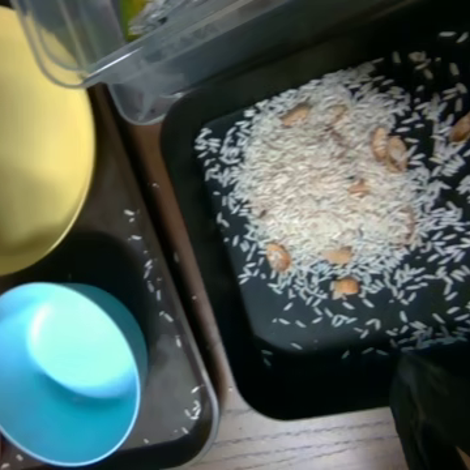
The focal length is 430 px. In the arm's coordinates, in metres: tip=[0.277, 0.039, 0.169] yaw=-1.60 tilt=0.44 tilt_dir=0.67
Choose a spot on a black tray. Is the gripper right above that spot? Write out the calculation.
Black tray: pixel (298, 384)
Where the gripper would land: (260, 263)
Offset right in the image ≈ 0.025 m
Offset up in the image ≈ -0.073 m
Image right, in the arm's axes = (cos(yaw), sin(yaw)) = (cos(-1.60), sin(-1.60)) = (-0.029, -1.000)
Image up, in the arm's axes = (-sin(yaw), cos(yaw)) = (1.000, -0.029)
Move = offset right × image right + offset up × image up = 0.025 × (-0.029, -1.000) + (-0.073) × (1.000, -0.029) = (-0.074, -0.023) m
Goal = tip + move = (0.277, 0.039) + (-0.074, -0.023) = (0.203, 0.016) m
Distance to move = √((-0.074)² + (-0.023)²) = 0.077 m
Lined up (within 0.02 m)? 0.077 ≥ 0.02, so no
